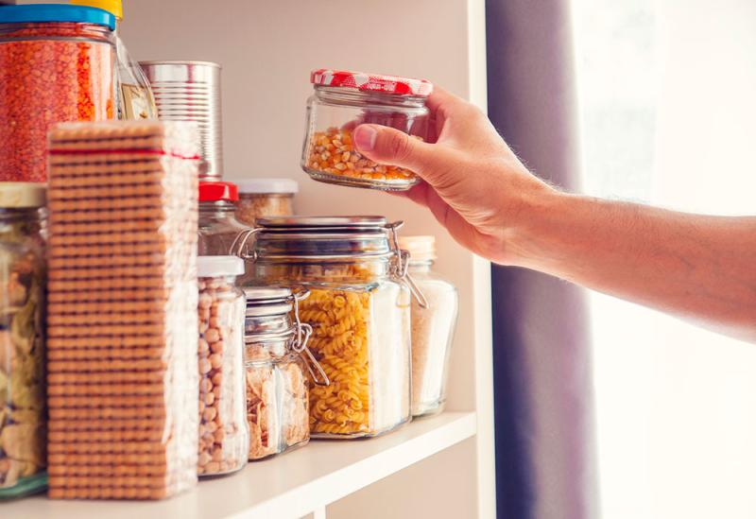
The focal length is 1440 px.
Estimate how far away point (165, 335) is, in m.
0.794
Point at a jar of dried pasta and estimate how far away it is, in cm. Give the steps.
Pixel: (346, 315)
Edges: (317, 218), (380, 432)
Size in the image = √((380 − 317)² + (432 − 218)²) = 223 px
True size ≈ 15.2 cm
Depth = focal length × true size / size in the image = 1440 × 15.2 / 223 = 98.2 cm
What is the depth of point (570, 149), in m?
1.210
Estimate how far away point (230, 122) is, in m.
1.194
